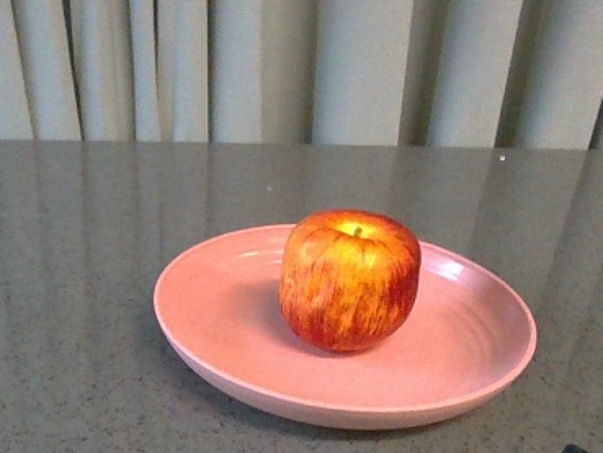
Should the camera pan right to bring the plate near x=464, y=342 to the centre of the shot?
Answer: Yes.
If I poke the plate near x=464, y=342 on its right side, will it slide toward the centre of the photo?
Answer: Yes.
